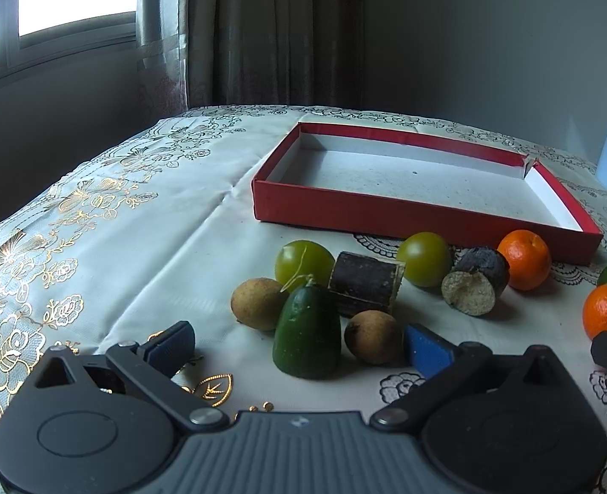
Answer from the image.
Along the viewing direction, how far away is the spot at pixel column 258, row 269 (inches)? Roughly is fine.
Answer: 8 inches
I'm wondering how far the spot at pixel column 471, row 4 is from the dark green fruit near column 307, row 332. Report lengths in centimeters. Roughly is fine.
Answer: 127 centimeters
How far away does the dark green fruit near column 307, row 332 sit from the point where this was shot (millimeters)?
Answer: 123 millimeters
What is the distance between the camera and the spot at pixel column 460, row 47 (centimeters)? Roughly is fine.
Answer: 88 centimeters
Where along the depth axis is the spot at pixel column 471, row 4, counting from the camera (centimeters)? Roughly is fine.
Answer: 77 centimeters
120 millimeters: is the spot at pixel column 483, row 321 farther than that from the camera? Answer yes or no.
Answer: yes
